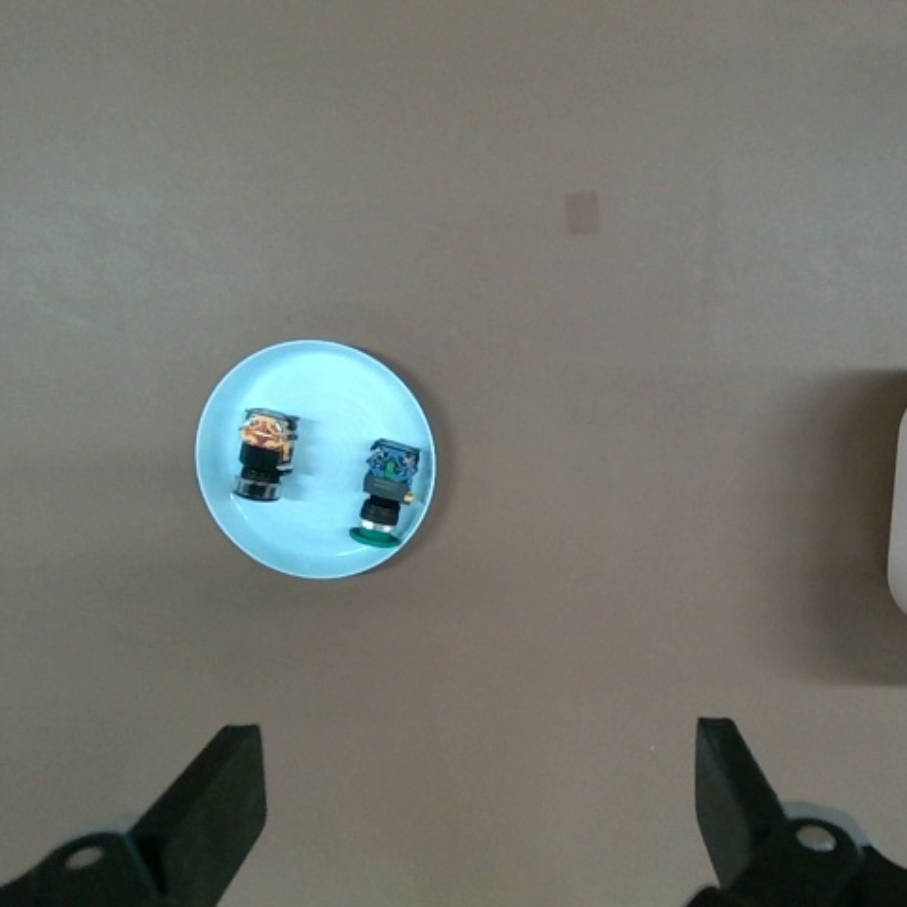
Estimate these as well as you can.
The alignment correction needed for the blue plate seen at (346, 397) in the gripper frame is 13 cm to the left and 8 cm up.
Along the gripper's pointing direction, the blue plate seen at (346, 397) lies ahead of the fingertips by 41 cm.
